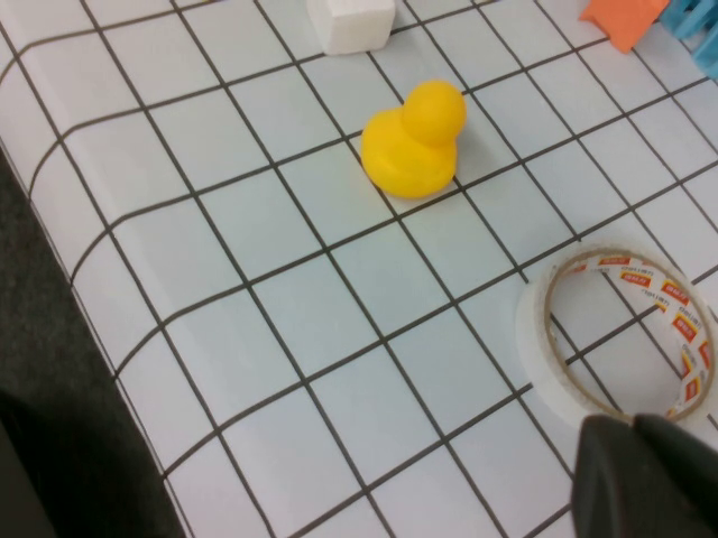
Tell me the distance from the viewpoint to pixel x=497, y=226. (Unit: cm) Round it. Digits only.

34

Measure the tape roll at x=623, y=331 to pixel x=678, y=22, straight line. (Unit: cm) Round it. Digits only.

23

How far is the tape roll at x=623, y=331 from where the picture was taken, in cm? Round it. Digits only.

33

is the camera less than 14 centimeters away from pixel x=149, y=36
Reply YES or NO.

NO

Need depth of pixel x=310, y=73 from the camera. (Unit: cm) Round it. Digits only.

35

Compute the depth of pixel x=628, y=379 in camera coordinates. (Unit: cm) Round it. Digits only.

32

